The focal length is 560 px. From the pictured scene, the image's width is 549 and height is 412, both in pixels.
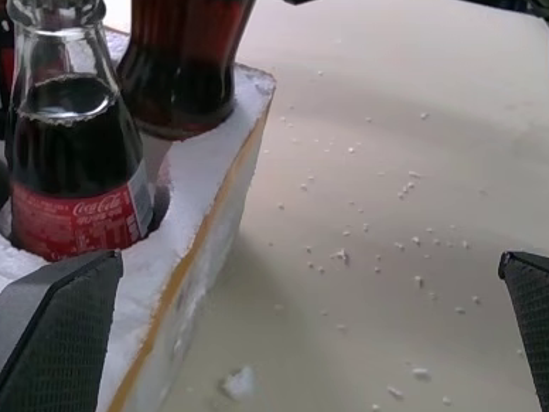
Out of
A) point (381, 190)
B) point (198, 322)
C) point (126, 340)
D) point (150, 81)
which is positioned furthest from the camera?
point (381, 190)

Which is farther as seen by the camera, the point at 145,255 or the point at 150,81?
the point at 150,81

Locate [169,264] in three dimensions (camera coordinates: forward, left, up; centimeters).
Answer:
(18.9, 3.6, -2.0)

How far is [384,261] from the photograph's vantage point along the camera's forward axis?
337 mm

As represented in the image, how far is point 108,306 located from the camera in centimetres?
9.6

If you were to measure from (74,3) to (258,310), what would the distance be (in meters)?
0.19

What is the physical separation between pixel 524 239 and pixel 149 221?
0.27 m

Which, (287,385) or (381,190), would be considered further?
(381,190)

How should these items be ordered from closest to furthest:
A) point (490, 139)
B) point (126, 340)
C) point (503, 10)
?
1. point (126, 340)
2. point (490, 139)
3. point (503, 10)

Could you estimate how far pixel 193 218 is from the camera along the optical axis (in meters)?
0.21

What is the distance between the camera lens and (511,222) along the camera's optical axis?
15.02 inches

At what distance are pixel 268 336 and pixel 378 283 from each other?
3.04 inches

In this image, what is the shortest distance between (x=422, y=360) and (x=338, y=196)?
0.416ft

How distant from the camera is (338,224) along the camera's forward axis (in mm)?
353

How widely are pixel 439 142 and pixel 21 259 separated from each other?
341 mm

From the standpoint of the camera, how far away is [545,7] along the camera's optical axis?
29.4cm

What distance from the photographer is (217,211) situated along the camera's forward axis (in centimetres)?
23.1

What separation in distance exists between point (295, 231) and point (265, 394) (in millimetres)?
111

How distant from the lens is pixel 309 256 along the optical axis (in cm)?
33.0

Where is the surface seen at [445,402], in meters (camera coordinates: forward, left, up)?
(0.272, -0.084, -0.097)

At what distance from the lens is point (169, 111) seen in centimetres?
23.6

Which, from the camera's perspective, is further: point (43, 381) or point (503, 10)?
point (503, 10)

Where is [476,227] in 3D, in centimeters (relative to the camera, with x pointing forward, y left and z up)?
(37.3, -13.4, -1.5)
